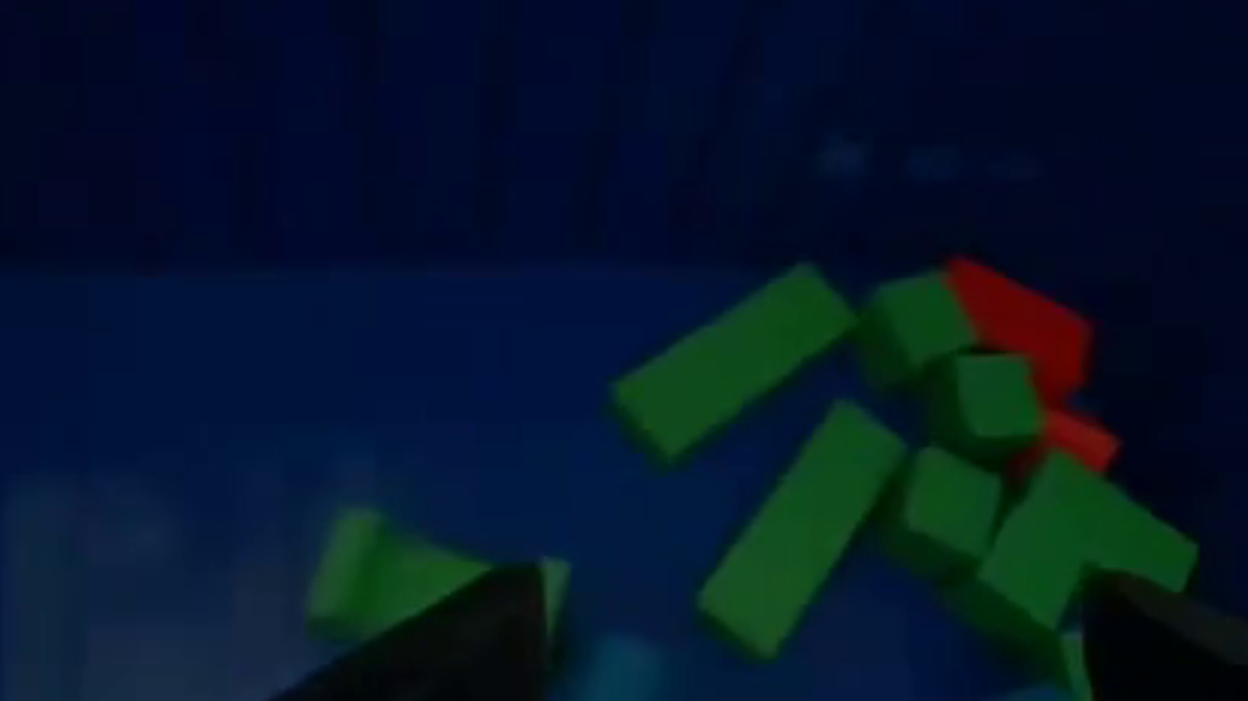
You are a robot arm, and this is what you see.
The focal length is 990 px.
In the picture, would the greenish rectangular block at (941, 521) be moved right or left to get to the green block at (747, 355)?
left
Based on the photo, is the greenish rectangular block at (941, 521) narrow enough to grip with fingers that open to 2 centimetres? Yes or no?
No
Where the greenish rectangular block at (941, 521) currently is, that's where the small pale blue block at (611, 690) should go; what's the move in the camera's left/right, up/down and forward/back directions? I need it in cm. No need to be exact.
right: 10, then up: 4, then forward: 3
Tell me whether the greenish rectangular block at (941, 521) needs to go down or up in the image to reach the green block at (747, 355).
up
Is the green block at (747, 355) small enough across to fit between gripper fingers set to 4 centimetres? Yes or no?
Yes
